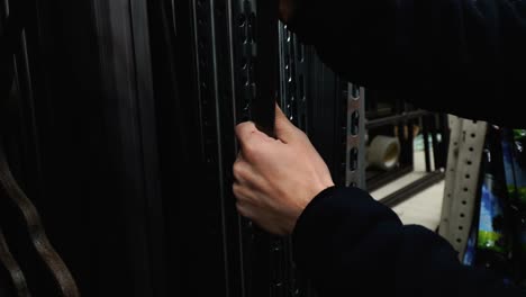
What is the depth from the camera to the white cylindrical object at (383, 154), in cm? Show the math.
Edge pixels: (384, 135), (384, 170)
Physical size parallel to the image plane ≈ 22.6 cm
Size in the image = 170 - 135 = 35 px
Focal length ≈ 440 px
Distance from the camera = focal length · physical size / size in the image = 440 · 22.6 / 35 = 284.1 cm
